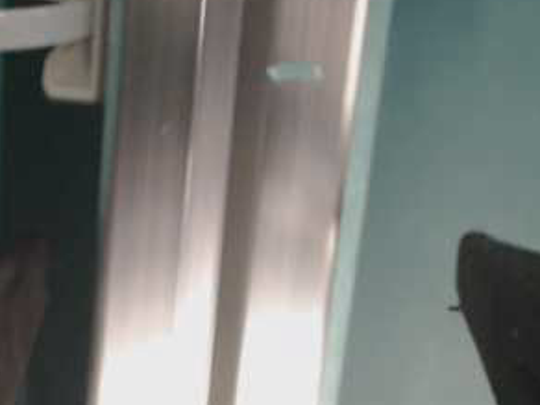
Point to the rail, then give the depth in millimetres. <226, 230>, 150mm
